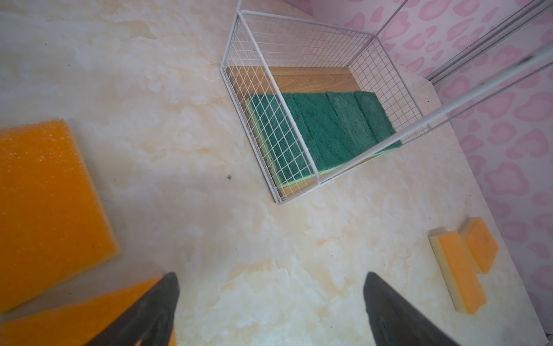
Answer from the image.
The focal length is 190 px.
Which way must the camera pan, left or right, for the orange-topped sponge at (x=56, y=238) to arrive at the middle of the frame?
Left.
Is it true that the orange sponge at (x=66, y=326) is anywhere but the right half of the image?
Yes.
Camera's-eye view: which sideways move, left or right, would risk hitting the orange sponge at (x=66, y=326)?
Left.
